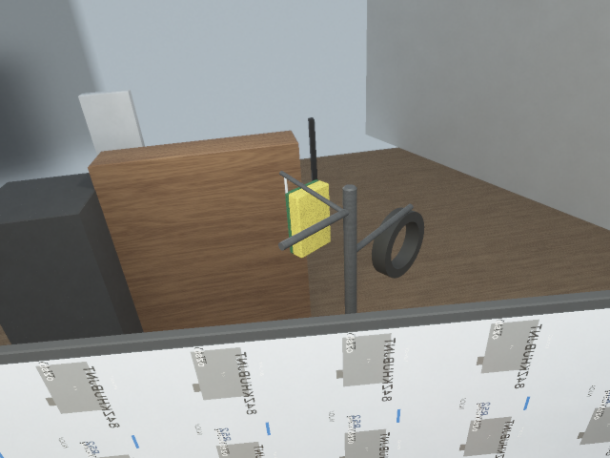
Weighing pixel (379,282) against the sponge at (307,216) for camera distance, the nearer is the sponge at (307,216).
Straight-line distance, pixel (474,328) to the sponge at (307,216): 13.2 in.
From the lens, pixel (290,296) is about 75.8 in away.
The distance of pixel (239,401) from pixel (379,282) is about 92.4 in.
